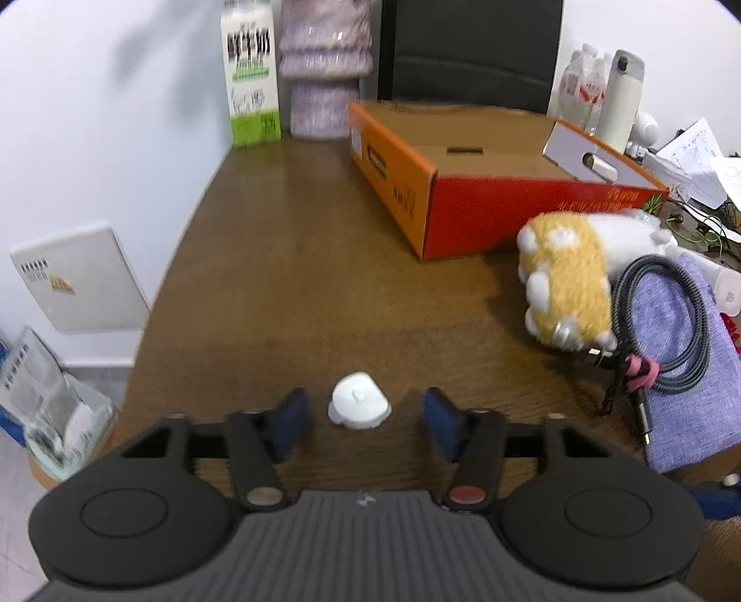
Prompt: In terms of distance to the camera, which is greater: the white thermos or the small white round cap?
Response: white thermos

Prompt: Tell me the width of the small white round cap in the real world. In cm, please. Leave out the unit.
Response: 2.8

Prompt: which is nearer, the yellow-white plush toy or the purple vase
Response: yellow-white plush toy

